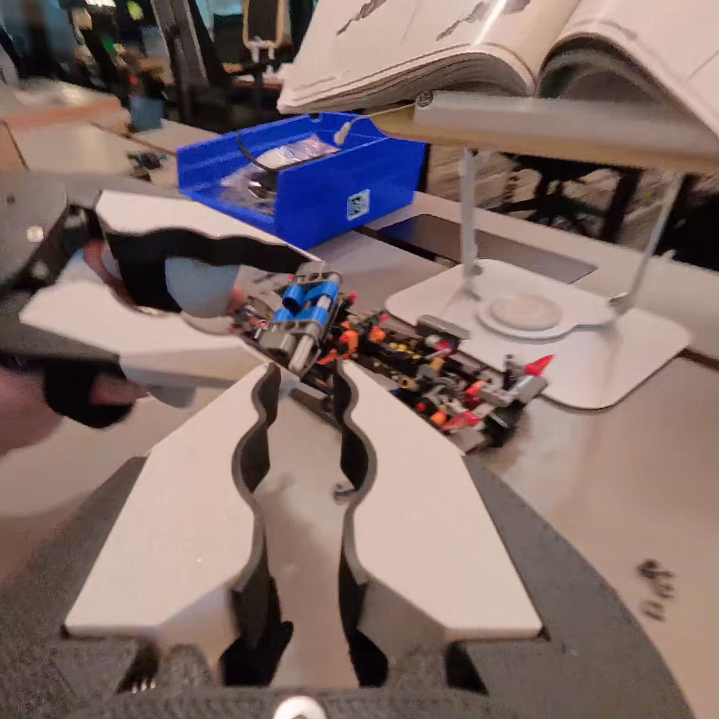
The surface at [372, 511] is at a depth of 0.079 m.
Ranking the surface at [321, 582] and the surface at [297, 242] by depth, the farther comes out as the surface at [297, 242].
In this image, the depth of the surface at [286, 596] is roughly 0.229 m.
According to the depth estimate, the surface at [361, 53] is 0.396 m from the camera.
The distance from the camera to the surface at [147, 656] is 0.054 m.
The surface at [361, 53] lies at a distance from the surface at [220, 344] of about 0.332 m.
